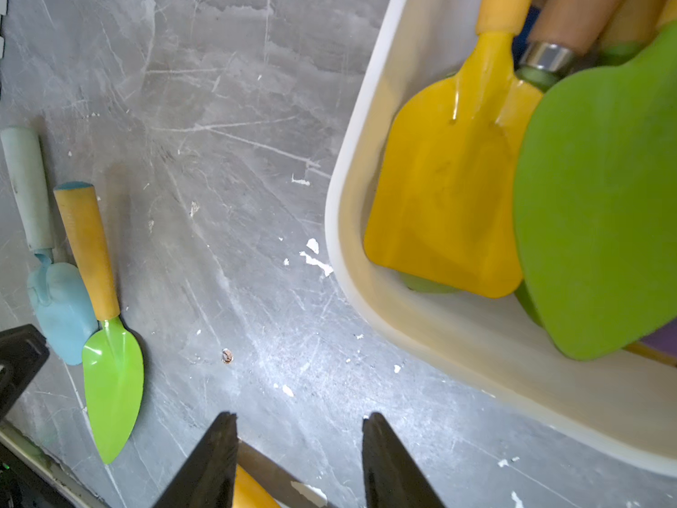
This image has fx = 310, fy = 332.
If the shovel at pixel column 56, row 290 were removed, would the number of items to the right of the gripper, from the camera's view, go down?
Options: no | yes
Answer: no
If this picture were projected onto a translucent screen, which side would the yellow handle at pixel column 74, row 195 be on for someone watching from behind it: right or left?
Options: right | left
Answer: right
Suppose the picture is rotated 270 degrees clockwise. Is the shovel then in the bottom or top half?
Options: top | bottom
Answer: bottom
